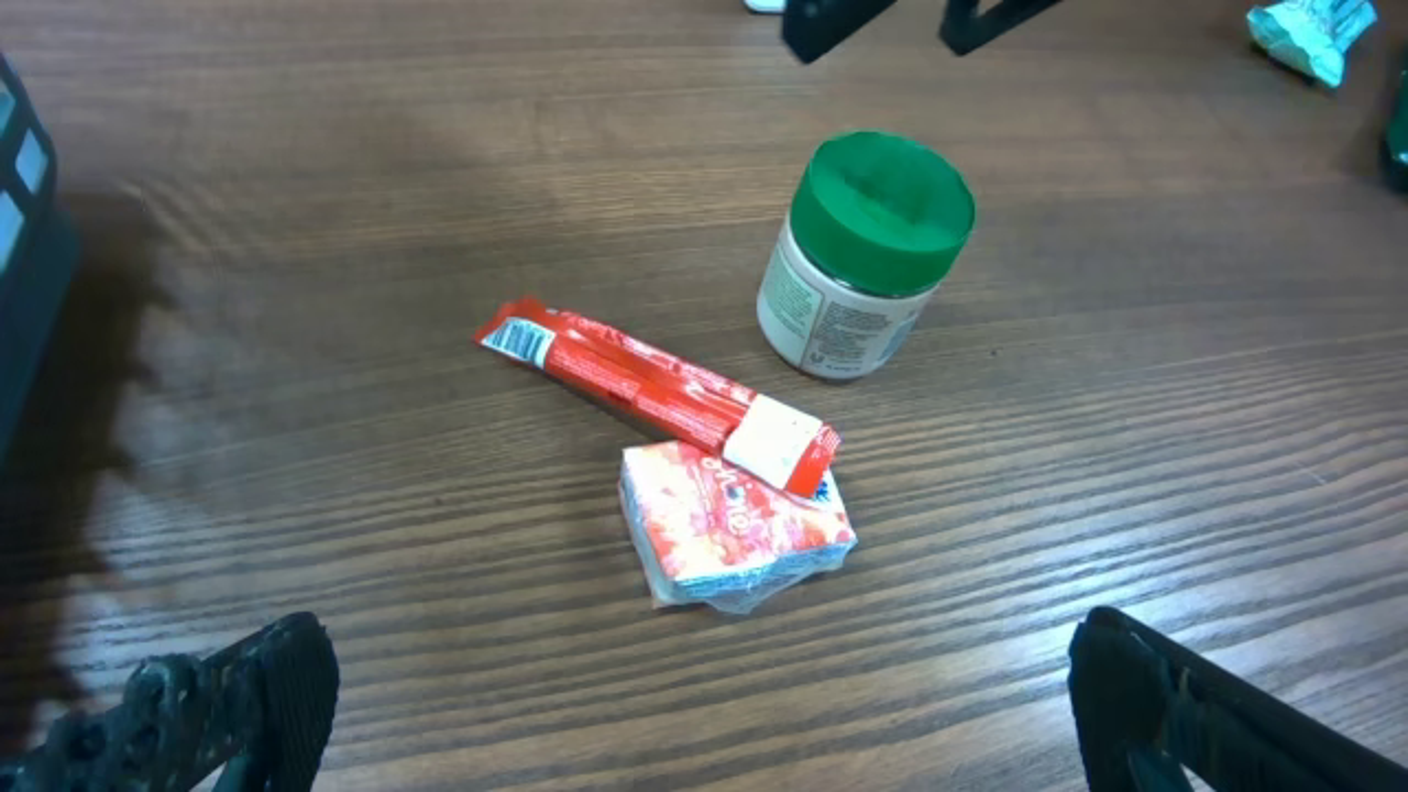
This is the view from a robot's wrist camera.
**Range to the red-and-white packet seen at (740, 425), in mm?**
Close to 252 millimeters.

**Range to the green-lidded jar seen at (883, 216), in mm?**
Close to 255 millimeters.

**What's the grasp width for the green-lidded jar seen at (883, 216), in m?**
It measures about 0.060 meters.

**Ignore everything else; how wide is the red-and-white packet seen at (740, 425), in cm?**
It measures about 2.6 centimeters.

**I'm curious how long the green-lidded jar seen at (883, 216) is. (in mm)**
100 millimeters.

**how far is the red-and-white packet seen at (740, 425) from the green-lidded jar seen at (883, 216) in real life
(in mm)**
About 90 millimeters apart.

